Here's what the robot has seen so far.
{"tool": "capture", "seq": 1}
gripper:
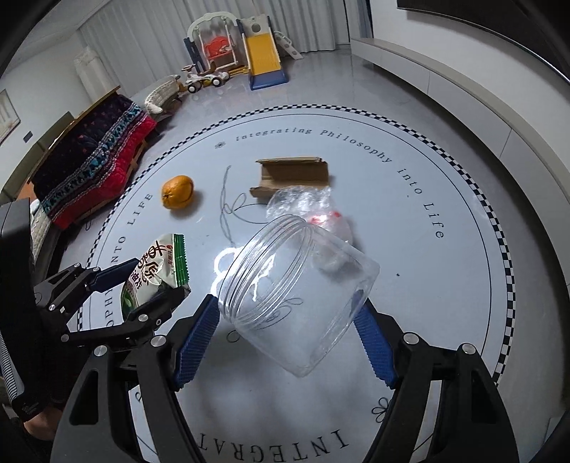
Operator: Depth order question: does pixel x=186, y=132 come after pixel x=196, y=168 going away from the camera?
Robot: yes
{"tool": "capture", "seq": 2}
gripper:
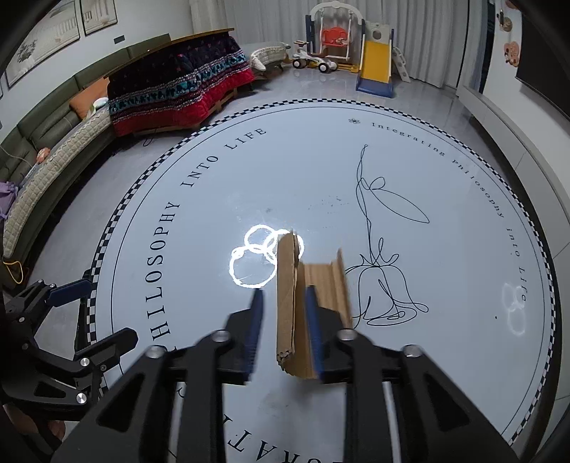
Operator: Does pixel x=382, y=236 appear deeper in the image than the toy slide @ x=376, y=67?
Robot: no
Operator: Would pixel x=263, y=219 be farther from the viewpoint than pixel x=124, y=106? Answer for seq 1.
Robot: no
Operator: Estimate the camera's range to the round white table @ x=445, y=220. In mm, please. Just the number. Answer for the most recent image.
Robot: 244
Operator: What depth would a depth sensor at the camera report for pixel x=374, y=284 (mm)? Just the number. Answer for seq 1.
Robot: 230
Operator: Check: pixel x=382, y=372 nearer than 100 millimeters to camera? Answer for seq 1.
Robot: yes
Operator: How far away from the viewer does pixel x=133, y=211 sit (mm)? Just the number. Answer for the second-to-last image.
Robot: 400
